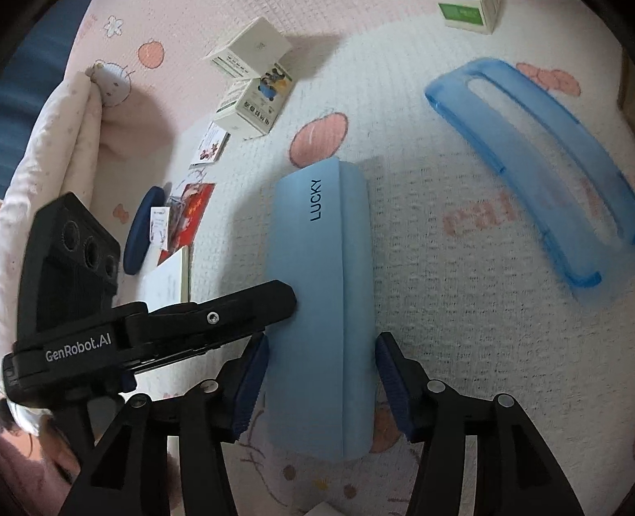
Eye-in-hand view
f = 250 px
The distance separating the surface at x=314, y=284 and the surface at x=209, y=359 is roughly 5.2 inches.
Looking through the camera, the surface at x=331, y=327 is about 4.5 inches away.
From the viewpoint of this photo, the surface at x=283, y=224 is 5.9 inches away.
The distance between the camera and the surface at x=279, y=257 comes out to 5.6 inches.
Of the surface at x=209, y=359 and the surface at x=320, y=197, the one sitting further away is the surface at x=209, y=359.
